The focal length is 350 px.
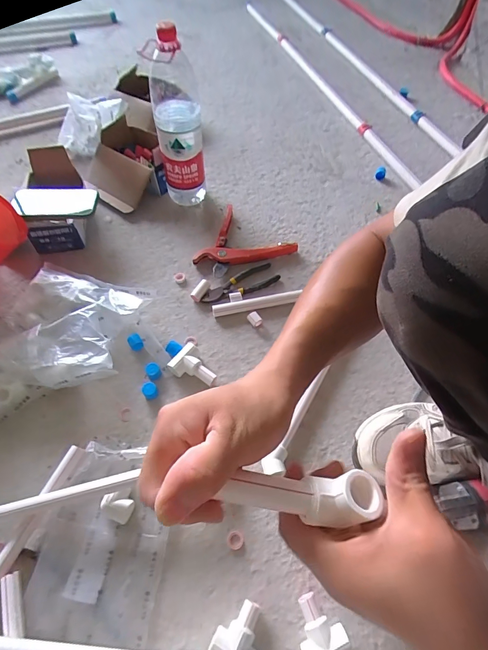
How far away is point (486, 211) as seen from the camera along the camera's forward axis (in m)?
0.158

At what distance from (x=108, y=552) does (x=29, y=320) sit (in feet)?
1.313

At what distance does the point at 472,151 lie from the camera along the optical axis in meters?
0.271

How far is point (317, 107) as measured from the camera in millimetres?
1077

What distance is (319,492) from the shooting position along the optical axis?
0.739ft

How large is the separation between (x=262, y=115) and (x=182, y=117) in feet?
1.600

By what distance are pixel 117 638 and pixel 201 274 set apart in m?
0.555

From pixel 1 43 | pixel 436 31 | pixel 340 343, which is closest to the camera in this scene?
pixel 340 343

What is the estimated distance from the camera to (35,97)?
1.054 meters

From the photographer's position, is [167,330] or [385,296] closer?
[385,296]

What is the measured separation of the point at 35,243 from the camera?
2.308ft

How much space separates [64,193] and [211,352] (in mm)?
455

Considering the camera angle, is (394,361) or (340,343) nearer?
(340,343)

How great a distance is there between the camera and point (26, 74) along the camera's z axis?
107.1cm

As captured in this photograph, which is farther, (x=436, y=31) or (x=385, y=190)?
(x=436, y=31)

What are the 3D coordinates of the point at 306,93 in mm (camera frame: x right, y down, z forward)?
(199, -736, 1120)

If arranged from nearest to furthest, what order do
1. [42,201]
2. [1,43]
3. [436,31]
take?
[42,201]
[1,43]
[436,31]

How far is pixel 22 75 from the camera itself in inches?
41.67

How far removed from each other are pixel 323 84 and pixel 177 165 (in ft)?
2.210

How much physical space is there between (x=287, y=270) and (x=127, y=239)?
13.84 inches

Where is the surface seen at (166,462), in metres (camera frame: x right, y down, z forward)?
(-0.047, 0.083, 0.211)

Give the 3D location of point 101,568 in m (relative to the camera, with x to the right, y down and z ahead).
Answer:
(-0.182, 0.311, 0.448)

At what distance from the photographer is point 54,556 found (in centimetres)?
45.0
